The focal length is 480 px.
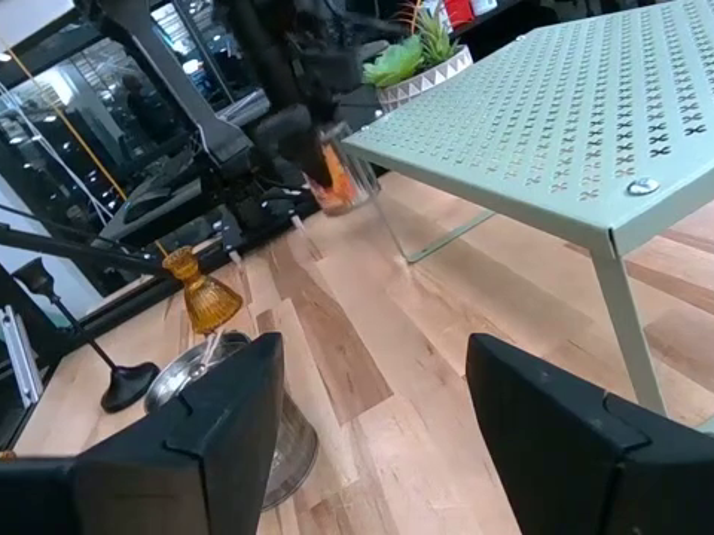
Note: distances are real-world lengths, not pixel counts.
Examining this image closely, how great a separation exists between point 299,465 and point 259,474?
0.837 ft

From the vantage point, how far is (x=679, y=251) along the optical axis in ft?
1.135

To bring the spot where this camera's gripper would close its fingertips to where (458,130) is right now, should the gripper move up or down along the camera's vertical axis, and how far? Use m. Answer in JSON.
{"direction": "up", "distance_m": 0.107}

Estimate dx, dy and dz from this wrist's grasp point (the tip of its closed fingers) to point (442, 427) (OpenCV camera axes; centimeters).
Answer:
(4.9, 8.0, 19.6)

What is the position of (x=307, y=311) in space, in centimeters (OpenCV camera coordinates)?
(-5.2, 4.5, 50.7)

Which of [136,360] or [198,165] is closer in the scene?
[136,360]

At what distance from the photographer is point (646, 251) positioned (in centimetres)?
36.0

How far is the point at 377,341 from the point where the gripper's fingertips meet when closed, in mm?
305

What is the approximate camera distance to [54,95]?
3.079 metres

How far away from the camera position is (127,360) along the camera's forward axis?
1.999 ft

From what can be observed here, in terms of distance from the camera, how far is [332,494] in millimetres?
297

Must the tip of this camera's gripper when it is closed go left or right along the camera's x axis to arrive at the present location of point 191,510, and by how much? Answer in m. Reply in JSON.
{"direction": "left", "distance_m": 0.023}

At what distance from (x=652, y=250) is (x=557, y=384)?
33.2 cm

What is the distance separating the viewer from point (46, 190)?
317.4cm

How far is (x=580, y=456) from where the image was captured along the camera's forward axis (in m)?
0.069

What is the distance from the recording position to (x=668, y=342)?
0.287 m

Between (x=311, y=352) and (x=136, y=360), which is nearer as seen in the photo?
(x=311, y=352)

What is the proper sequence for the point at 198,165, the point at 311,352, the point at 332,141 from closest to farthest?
1. the point at 311,352
2. the point at 332,141
3. the point at 198,165

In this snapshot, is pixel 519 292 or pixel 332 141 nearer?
pixel 519 292

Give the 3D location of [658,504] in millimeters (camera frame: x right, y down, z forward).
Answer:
(33, 26, 56)

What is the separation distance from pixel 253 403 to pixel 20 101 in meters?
3.814

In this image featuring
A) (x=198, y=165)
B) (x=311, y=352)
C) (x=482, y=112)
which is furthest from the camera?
(x=198, y=165)

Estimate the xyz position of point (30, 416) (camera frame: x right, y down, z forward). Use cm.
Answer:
(-42.0, 19.2, 60.1)

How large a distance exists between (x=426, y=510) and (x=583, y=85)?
0.829 feet

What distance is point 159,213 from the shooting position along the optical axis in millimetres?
1041

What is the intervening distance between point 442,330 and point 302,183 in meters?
0.523

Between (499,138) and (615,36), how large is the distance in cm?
14.9
